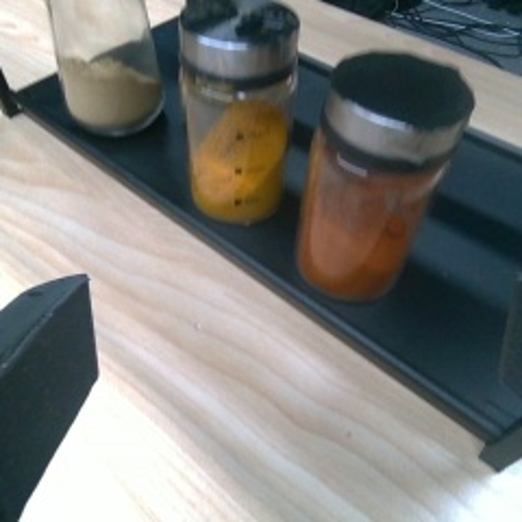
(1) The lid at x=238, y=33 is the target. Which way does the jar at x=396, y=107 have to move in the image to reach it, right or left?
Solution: left
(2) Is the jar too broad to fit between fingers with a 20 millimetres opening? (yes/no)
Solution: Yes
